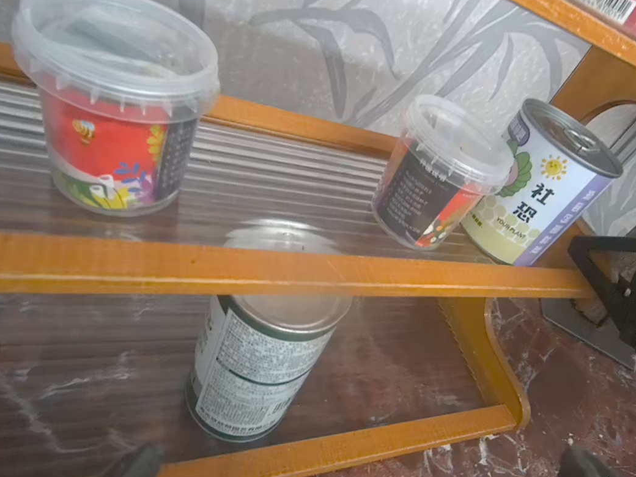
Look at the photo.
Assess if pixel (x=535, y=408) is at a larger distance from the camera than pixel (x=336, y=112). (yes/no)
no
Which sits further from the lens, pixel (x=262, y=375) or pixel (x=158, y=217)?
pixel (x=262, y=375)
Less than 20 inches from the camera: is that where pixel (x=405, y=345) is? (yes/no)
yes
At what distance from the camera does pixel (x=513, y=107) appear? [inches] Digits only.
26.0
What's the distance from my viewpoint to pixel (x=268, y=391)? [inches] Digits only.
9.8
Judging from the image, how far is pixel (x=513, y=107) from pixel (x=336, y=112)? [inches] Digits only.
12.3
